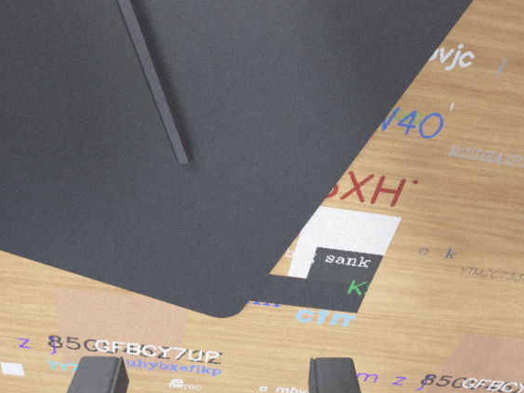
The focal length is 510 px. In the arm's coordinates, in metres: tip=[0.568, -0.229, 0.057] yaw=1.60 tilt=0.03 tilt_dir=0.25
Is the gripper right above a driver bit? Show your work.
Driver bit: pixel (154, 77)
Going straight down, the gripper lands at: (233, 144)
Error right in the image ~ -0.023 m
Error up in the image ~ 0.029 m
Image right, in the arm's axes = (cos(yaw), sin(yaw)) = (cos(1.60), sin(1.60)) = (-0.029, 1.000)
Image up, in the arm's axes = (-sin(yaw), cos(yaw)) = (-1.000, -0.029)
Move = error right * image right + error up * image up = -0.023 * (-0.029, 1.000) + 0.029 * (-1.000, -0.029) = (-0.028, -0.024) m
Goal = tip + move = (0.568, -0.229) + (-0.028, -0.024) = (0.540, -0.253) m
Length of the move = sqrt((-0.028)**2 + (-0.024)**2) = 0.037 m
Lined up (within 0.02 m)? 0.037 >= 0.02, so no
